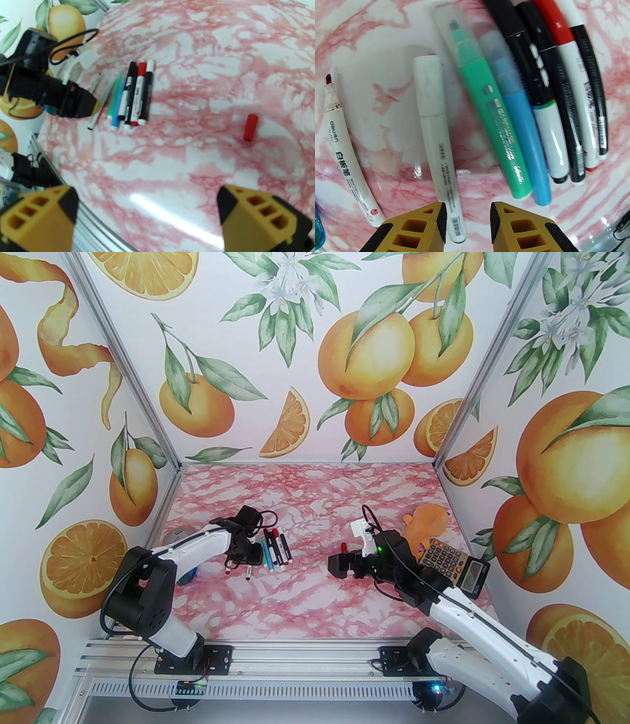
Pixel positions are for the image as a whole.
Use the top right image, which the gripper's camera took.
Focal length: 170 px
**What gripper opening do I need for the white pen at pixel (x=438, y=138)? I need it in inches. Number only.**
0.6

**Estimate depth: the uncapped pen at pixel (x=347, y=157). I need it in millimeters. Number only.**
87

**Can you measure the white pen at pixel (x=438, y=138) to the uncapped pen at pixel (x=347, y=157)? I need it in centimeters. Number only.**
6.7

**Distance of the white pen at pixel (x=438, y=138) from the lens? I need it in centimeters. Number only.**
8.8

